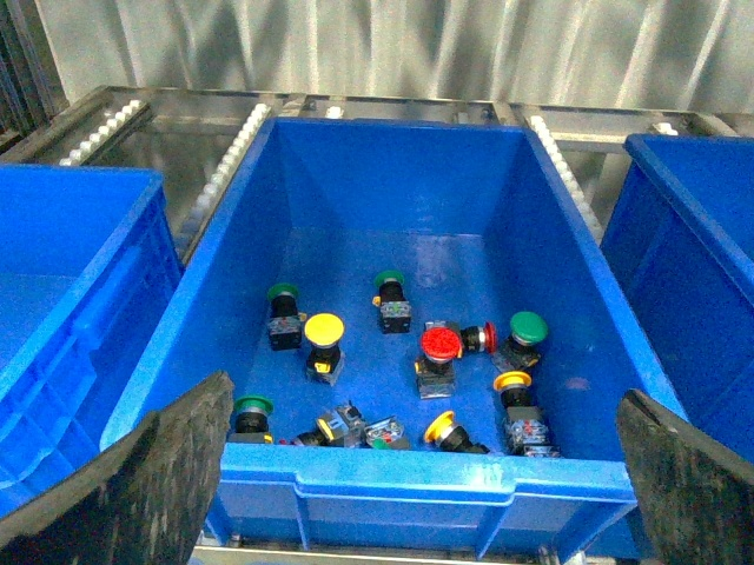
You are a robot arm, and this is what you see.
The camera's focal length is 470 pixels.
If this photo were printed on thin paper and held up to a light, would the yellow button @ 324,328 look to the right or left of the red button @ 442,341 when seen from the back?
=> right
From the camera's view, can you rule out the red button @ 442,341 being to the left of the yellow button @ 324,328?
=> yes
